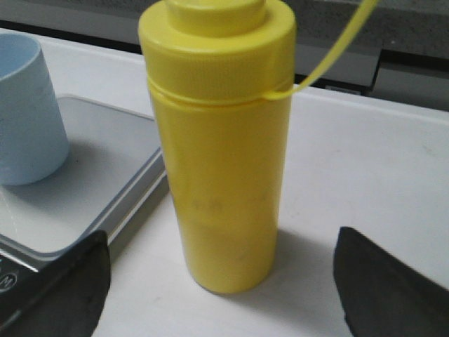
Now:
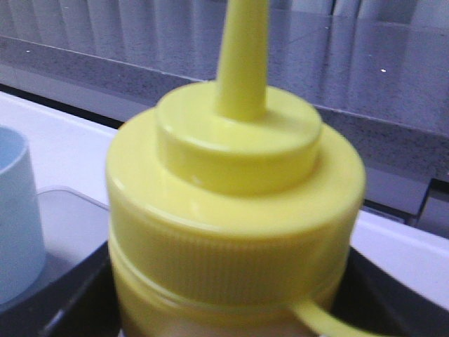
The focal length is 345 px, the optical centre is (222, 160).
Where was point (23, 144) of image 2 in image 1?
[34, 46]
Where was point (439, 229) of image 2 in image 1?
[389, 95]
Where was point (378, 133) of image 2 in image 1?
[333, 13]
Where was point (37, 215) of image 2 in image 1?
[57, 107]
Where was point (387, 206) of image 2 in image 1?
[346, 82]
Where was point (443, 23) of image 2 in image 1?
out of view
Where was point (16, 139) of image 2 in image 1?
[25, 44]
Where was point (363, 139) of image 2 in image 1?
[321, 21]
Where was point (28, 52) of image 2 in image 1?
out of view
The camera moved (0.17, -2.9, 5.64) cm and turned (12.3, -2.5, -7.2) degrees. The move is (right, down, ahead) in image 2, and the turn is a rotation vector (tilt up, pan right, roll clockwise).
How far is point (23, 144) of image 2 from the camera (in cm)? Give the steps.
In image 1: (34, 46)
Lens distortion: small
Without the rotation = (34, 46) rotated by (-12.3, 2.5, 7.2) degrees = (72, 105)
Shift in x = 72 - 23 = 49 px
Pixels from centre = 72 - 222 = -150 px
Depth = (focal length * move right - pixels from centre * move ahead) / shift = (345 * 0.17 - (-150) * 5.64) / 49 = (58.65 - (-846)) / 49 = 904.65 / 49 = 18.5 cm
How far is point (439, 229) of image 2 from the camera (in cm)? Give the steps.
In image 1: (389, 95)
Lens distortion: small
Without the rotation = (389, 95) rotated by (-12.3, 2.5, 7.2) degrees = (408, 192)
Shift in y = 192 - 229 = -37 px
Pixels from centre = 192 - 160 = 32 px
Depth = (focal length * move down - pixels from centre * move ahead) / shift = (345 * (-2.9) - 32 * 5.64) / (-37) = (-1000.5 - 180.48) / (-37) = -1180.98 / (-37) = 31.9 cm
